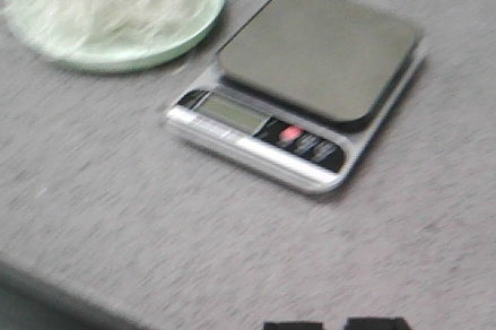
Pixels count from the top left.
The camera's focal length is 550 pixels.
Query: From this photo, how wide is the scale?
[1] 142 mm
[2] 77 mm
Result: 1
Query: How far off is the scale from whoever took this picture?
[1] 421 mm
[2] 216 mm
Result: 1
